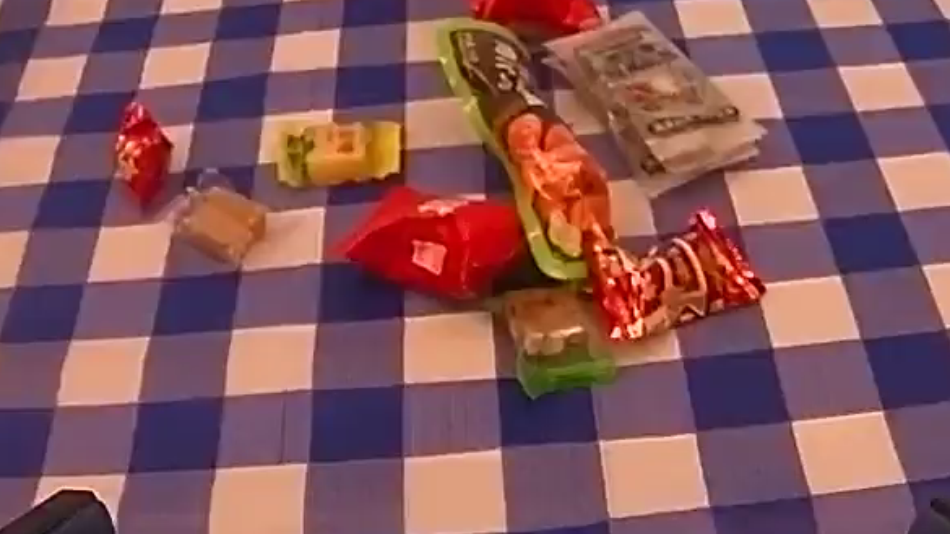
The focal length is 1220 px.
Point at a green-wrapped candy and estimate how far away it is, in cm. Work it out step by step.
Location: (561, 344)
Edges: (545, 290), (570, 389)
Apparent span = sqrt((570 - 545)**2 + (389 - 290)**2) = 102 px
Physical span ~ 3.1 cm
Depth = focal length * physical span / apparent span = 1220 * 3.1 / 102 = 37.1 cm
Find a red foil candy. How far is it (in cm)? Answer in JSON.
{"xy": [674, 284], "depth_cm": 37.2}
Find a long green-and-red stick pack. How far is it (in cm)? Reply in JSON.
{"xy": [528, 146], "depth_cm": 39.1}
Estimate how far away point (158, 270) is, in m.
0.41
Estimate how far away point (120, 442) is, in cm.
35.4
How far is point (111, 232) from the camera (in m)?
0.42
